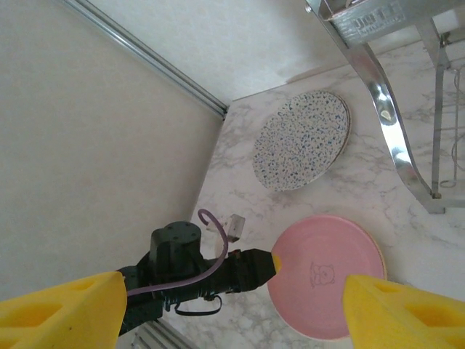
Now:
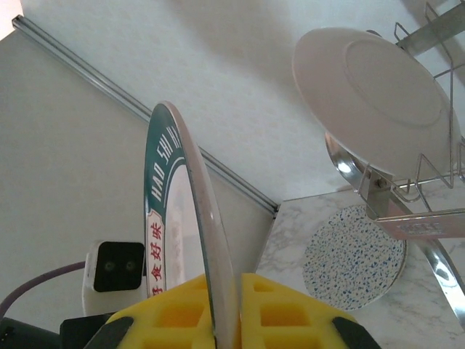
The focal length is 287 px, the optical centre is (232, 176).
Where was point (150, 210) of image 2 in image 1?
moved
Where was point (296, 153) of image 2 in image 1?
[244, 37]
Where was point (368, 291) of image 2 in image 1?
[313, 169]
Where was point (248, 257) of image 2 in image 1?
[199, 160]
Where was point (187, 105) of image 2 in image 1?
out of view
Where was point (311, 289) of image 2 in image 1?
[260, 177]
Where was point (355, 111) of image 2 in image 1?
out of view
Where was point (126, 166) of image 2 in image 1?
[46, 56]
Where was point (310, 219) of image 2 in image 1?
[259, 115]
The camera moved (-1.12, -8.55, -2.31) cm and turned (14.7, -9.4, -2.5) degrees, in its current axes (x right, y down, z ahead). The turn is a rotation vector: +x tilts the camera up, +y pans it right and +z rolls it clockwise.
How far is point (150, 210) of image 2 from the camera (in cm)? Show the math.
In image 1: it moved, so can't triangulate
Estimated depth ~ 20.2 cm
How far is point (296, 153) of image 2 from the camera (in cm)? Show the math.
In image 1: (244, 37)
Lens distortion: small
Without the rotation = (244, 37) rotated by (-14.7, 9.4, 2.5) degrees = (293, 119)
Disparity in y = 119 - 153 = -34 px
Pixels from centre = 119 - 176 = -57 px
Depth = (focal length * move down - pixels from centre * move ahead) / disparity = (287 * (-8.55) - (-57) * (-2.31)) / (-34) = (-2453.85 - 131.67) / (-34) = -2585.52 / (-34) = 76.0 cm
